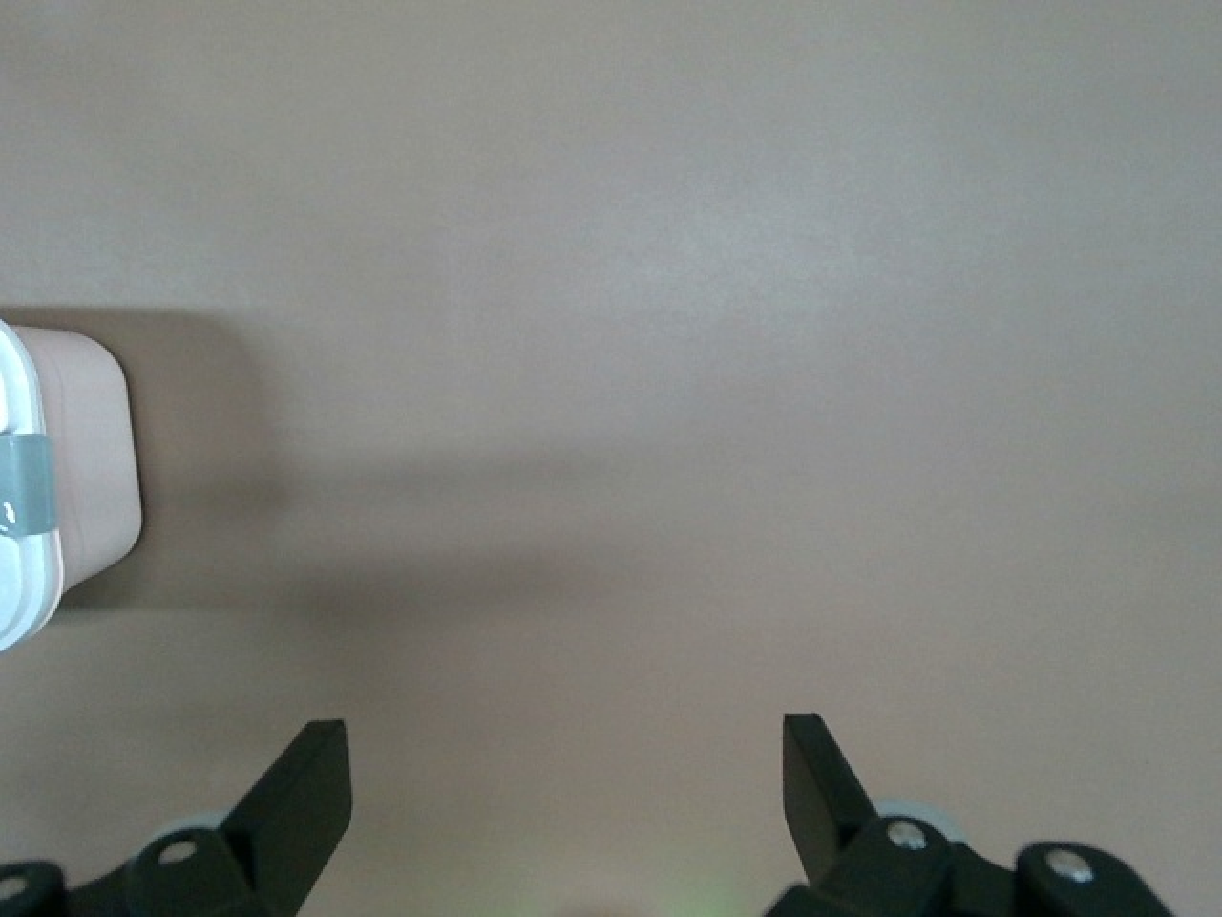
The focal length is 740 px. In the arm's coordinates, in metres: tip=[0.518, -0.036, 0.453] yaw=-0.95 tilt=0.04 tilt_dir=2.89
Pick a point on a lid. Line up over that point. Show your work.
Lid: at (31, 564)
Spot straight below the gripper: (615, 455)
Error right in the image ≈ -0.341 m
Error up in the image ≈ -0.037 m
Image right, in the arm's axes = (cos(yaw), sin(yaw)) = (cos(-0.95), sin(-0.95)) = (0.582, -0.813)
Image up, in the arm's axes = (-sin(yaw), cos(yaw)) = (0.813, 0.582)
Move = error right * image right + error up * image up = -0.341 * (0.582, -0.813) + (-0.037) * (0.813, 0.582) = (-0.229, 0.256) m
Target = tip + move = (0.518, -0.036) + (-0.229, 0.256) = (0.289, 0.220) m
Length of the move = sqrt((-0.229)^2 + 0.256^2) = 0.343 m
Already lined up (within 0.02 m)? 0.343 >= 0.02, so no
